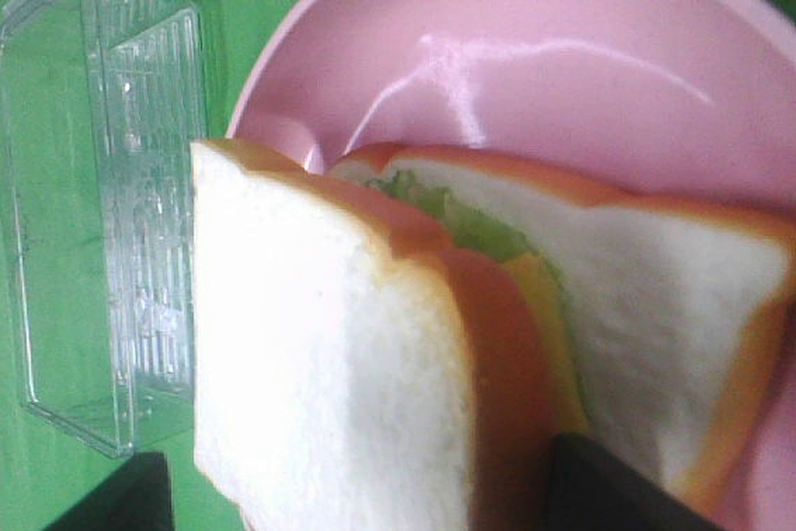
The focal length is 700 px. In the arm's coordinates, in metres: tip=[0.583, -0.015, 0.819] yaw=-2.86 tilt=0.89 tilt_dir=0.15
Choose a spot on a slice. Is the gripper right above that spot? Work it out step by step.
Slice: pixel (320, 438)
Going straight down, the gripper lands at: (394, 475)
Offset right in the picture ≈ -0.022 m
Offset up in the picture ≈ -0.002 m
Picture right, in the arm's axes = (cos(yaw), sin(yaw)) = (cos(-2.86), sin(-2.86)) = (-0.961, -0.278)
Picture up, in the arm's axes = (-sin(yaw), cos(yaw)) = (0.278, -0.961)
Move = offset right * picture right + offset up * picture up = -0.022 * (-0.961, -0.278) + (-0.002) * (0.278, -0.961) = (0.021, 0.008) m
Target = tip + move = (0.583, -0.015) + (0.021, 0.008) = (0.604, -0.007) m
Length of the move = sqrt(0.021^2 + 0.008^2) = 0.022 m
Lined up (within 0.02 m)? 0.022 >= 0.02, so no
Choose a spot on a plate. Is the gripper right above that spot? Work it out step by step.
Plate: pixel (622, 92)
Going straight down, the gripper lands at: (394, 475)
Offset right in the picture ≈ -0.001 m
Offset up in the picture ≈ 0.068 m
Picture right, in the arm's axes = (cos(yaw), sin(yaw)) = (cos(-2.86), sin(-2.86)) = (-0.961, -0.278)
Picture up, in the arm's axes = (-sin(yaw), cos(yaw)) = (0.278, -0.961)
Move = offset right * picture right + offset up * picture up = -0.001 * (-0.961, -0.278) + 0.068 * (0.278, -0.961) = (0.020, -0.065) m
Target = tip + move = (0.583, -0.015) + (0.020, -0.065) = (0.603, -0.080) m
Length of the move = sqrt(0.020^2 + (-0.065)^2) = 0.068 m
Lined up (within 0.02 m)? 0.068 >= 0.02, so no
